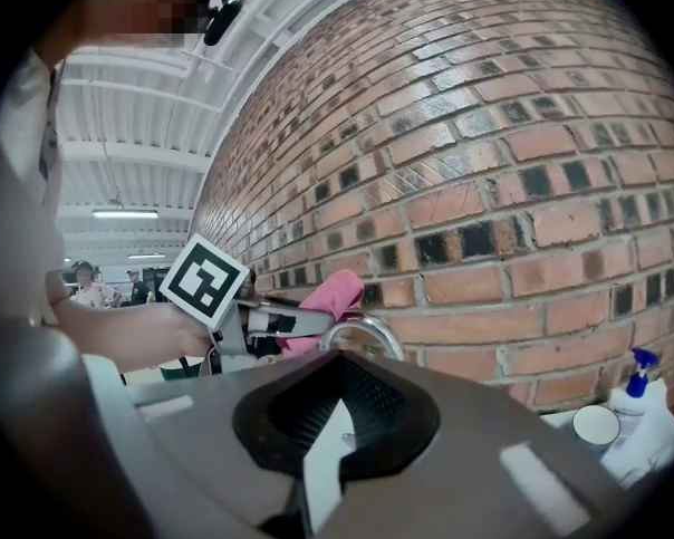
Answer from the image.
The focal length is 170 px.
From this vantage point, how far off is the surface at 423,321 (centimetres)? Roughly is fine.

I'd estimate 25 cm.

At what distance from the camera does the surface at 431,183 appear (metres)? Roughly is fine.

The camera is 0.23 m from the surface at 431,183.

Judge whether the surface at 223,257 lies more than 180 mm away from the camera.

No.

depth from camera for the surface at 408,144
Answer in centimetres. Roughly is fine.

Its depth is about 24 cm.

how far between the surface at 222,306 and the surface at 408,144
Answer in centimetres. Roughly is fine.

The distance is about 35 cm.

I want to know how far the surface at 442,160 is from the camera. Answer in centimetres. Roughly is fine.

Depth: 21 cm.

